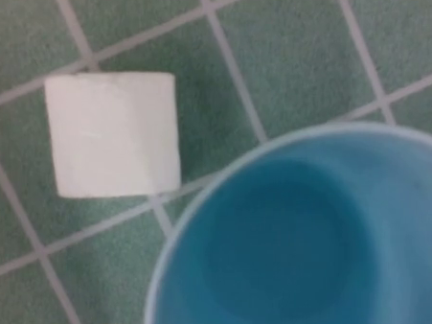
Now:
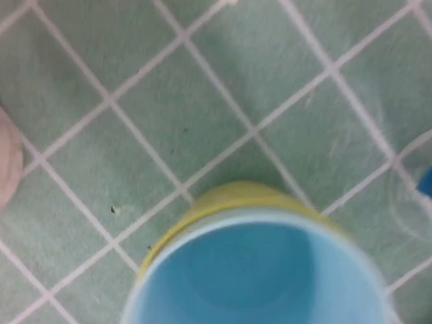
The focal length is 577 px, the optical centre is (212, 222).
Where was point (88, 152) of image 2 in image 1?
out of view
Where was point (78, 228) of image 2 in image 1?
out of view
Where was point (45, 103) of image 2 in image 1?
out of view
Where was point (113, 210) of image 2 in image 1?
out of view
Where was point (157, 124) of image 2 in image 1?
out of view
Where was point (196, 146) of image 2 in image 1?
out of view
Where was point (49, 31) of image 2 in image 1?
out of view
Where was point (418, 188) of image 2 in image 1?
out of view
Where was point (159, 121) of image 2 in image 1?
out of view
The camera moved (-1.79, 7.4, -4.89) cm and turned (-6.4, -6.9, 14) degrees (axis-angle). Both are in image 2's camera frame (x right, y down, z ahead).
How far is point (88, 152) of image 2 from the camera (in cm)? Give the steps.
Same point in image 1: out of view, so can't triangulate
Depth by eye ≈ 25.1 cm
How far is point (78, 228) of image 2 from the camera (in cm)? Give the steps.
Same point in image 1: out of view, so can't triangulate
Depth by eye ≈ 26.7 cm
